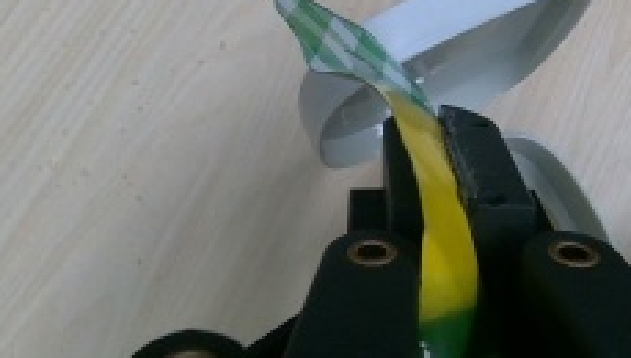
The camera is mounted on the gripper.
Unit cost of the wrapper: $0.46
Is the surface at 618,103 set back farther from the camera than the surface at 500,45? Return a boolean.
True
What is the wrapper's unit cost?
The wrapper's unit cost is $0.46.
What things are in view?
A black gripper, a green and yellow wrapper-like item, and pale grey curved objects on a light wood-grain surface are in view.
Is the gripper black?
Yes, the gripper is black.
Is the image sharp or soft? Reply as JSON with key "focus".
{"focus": "soft"}
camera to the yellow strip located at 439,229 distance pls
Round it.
About 0.08 m.
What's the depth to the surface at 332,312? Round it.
It's roughly 0.06 m from the lens.
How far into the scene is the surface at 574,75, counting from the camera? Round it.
It's roughly 0.30 m from the lens.
